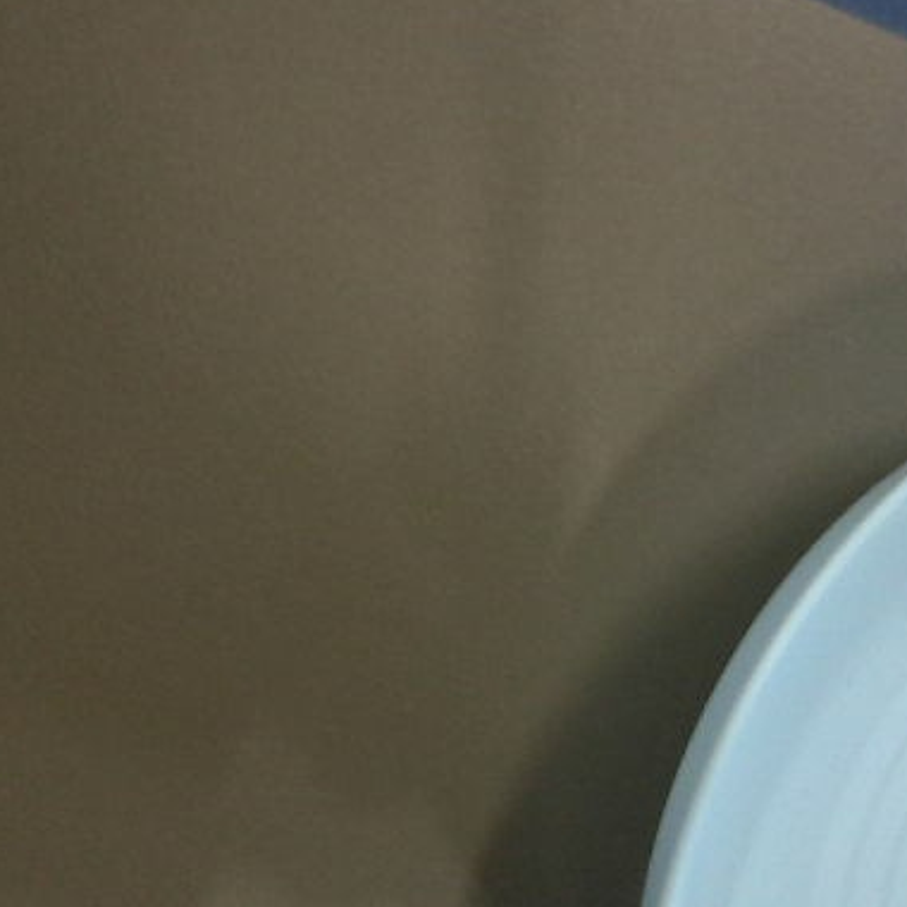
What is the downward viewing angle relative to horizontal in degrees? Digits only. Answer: 75
